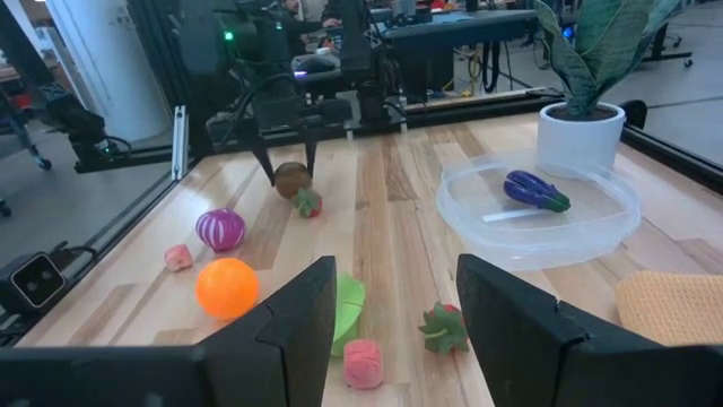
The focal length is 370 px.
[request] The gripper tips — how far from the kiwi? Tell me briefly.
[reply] The separation between the fingertips and the kiwi measures 15.9 in.
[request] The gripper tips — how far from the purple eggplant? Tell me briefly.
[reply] The separation between the fingertips and the purple eggplant measures 13.4 in.
